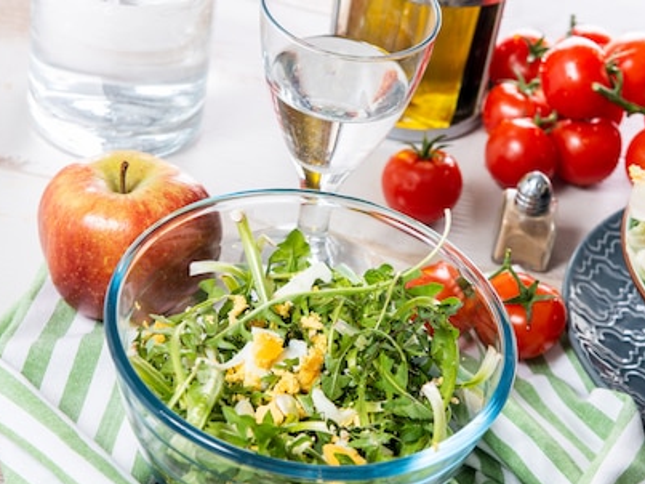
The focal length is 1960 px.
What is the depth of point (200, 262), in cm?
92.7
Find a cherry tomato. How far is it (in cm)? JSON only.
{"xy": [527, 313], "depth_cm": 97.6}
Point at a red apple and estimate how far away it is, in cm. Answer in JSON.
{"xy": [106, 218], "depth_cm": 95.7}
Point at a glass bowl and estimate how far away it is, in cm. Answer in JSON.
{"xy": [280, 481], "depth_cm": 81.3}
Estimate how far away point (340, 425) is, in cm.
84.5
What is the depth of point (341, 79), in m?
0.964
